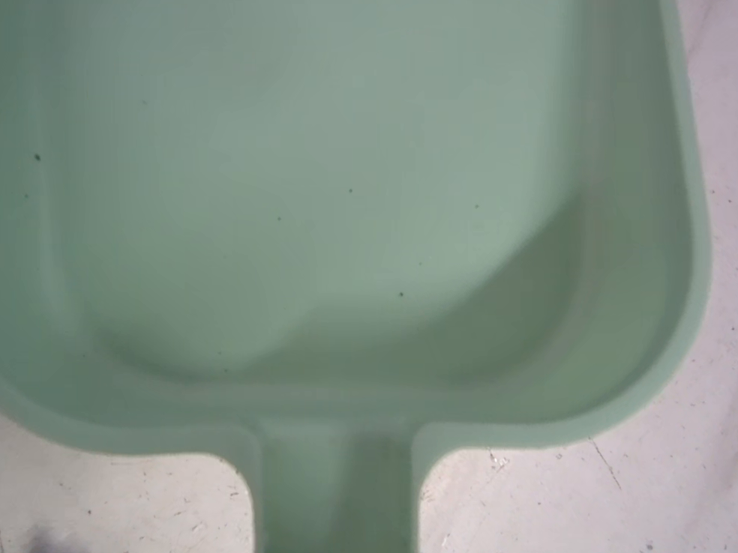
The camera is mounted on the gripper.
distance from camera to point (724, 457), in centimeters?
Approximately 23.9 cm.

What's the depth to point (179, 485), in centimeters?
Approximately 19.0 cm.

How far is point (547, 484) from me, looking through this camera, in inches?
Approximately 8.7 in.

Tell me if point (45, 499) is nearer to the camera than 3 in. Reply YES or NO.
NO.

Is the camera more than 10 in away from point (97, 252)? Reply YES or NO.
NO.

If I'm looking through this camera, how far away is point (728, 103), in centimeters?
Approximately 24.0 cm.

